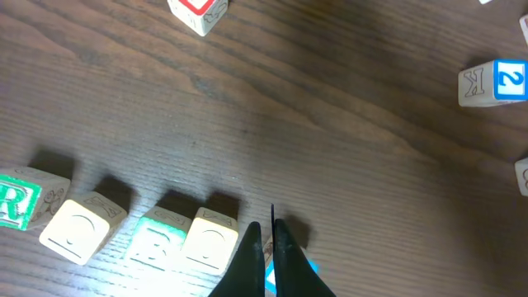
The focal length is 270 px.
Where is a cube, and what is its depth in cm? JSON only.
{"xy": [492, 82], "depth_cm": 19.5}
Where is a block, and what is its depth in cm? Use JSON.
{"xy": [83, 226], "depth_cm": 15.8}
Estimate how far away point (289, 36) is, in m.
0.206
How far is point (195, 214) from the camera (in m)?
0.195
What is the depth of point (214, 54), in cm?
19.8
